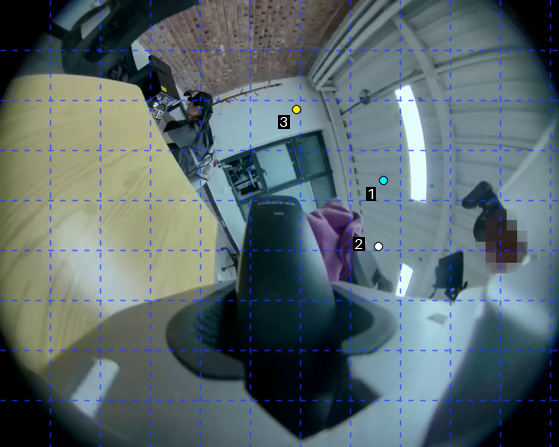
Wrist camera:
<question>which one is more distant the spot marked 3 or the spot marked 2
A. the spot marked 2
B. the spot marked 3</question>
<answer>A</answer>
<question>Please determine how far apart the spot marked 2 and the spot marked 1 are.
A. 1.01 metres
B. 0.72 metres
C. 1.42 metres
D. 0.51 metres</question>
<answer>C</answer>
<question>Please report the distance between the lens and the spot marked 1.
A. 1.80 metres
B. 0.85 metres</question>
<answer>A</answer>
